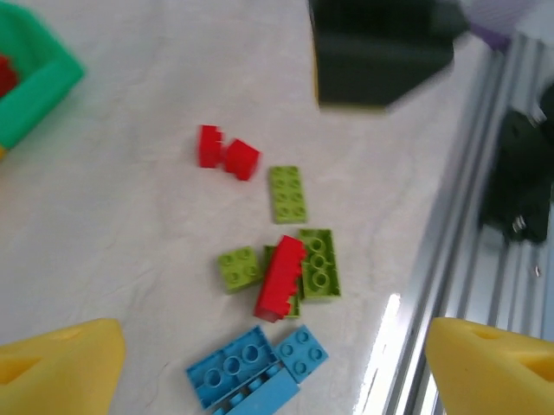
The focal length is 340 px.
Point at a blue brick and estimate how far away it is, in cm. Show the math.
Position in the image: (300, 354)
Endpoints: (288, 337), (314, 370)
Size in the image = √((314 − 288)² + (370 − 337)²) = 42 px
Actual size ≈ 3.1 cm
Depth = focal length × actual size / size in the image = 340 × 3.1 / 42 = 25.1 cm
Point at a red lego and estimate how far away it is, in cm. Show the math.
Position in the image: (286, 265)
Endpoints: (266, 275), (297, 284)
Size in the image = √((297 − 266)² + (284 − 275)²) = 32 px
Actual size ≈ 2.6 cm
Depth = focal length × actual size / size in the image = 340 × 2.6 / 32 = 27.6 cm
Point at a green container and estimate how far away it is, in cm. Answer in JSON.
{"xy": [47, 69], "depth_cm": 33.4}
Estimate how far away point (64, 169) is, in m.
0.333
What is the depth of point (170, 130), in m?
0.373
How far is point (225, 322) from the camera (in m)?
0.285
